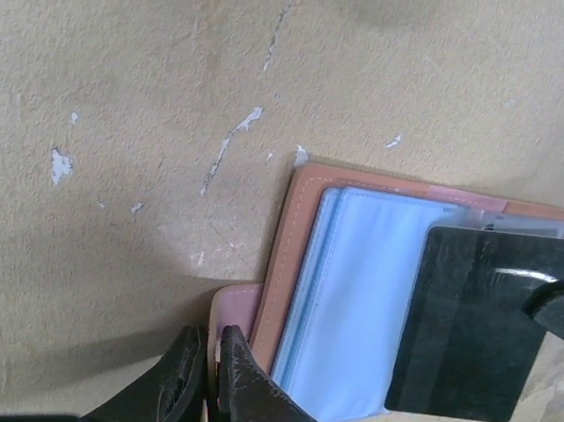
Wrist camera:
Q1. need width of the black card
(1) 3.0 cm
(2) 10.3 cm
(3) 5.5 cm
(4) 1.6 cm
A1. (3)

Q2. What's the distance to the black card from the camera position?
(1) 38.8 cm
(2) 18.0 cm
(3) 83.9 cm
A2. (2)

